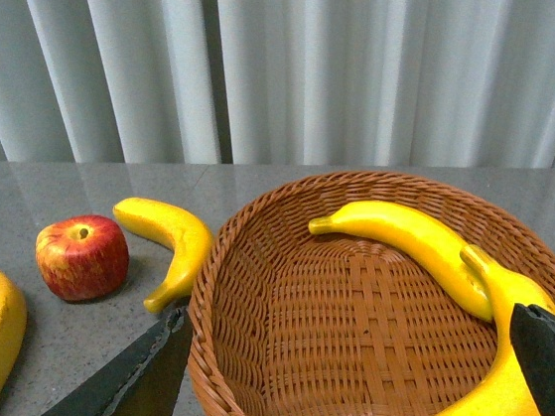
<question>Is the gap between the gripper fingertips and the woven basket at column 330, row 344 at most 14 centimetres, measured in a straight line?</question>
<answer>Nope.</answer>
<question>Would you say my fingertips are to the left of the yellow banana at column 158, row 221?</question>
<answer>Nope.</answer>
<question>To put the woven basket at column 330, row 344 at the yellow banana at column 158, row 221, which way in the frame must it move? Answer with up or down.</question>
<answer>Up.</answer>
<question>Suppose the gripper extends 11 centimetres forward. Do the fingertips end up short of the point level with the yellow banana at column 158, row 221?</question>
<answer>Yep.</answer>
